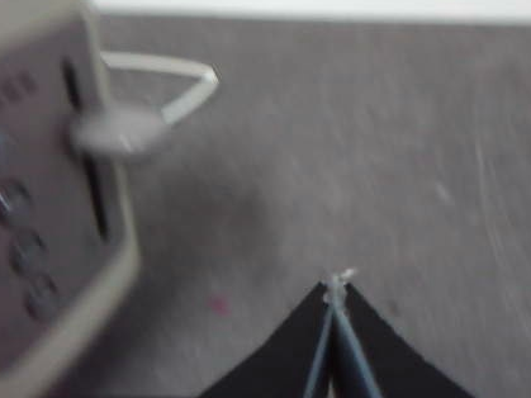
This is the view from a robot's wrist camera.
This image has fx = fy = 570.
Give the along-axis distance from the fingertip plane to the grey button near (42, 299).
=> Counting only the direction the gripper points, the grey button near (42, 299) is ahead of the jaw tips by 2.5 inches.
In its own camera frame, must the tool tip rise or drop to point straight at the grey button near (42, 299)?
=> Judging by the wrist camera, the tool tip reaches alignment with the grey button near (42, 299) by moving down.
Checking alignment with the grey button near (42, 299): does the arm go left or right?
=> Horizontally, the grey button near (42, 299) is offset from the gripper to the left.
